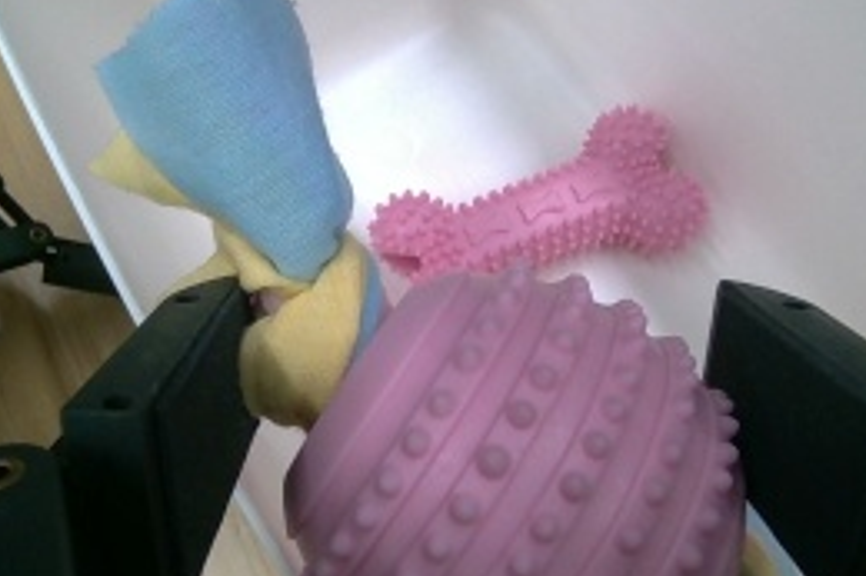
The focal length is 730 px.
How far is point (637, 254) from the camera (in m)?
0.274
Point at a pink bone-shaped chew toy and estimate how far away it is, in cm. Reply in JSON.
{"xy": [607, 201], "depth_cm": 25.3}
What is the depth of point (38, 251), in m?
0.241
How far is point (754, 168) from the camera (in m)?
0.238
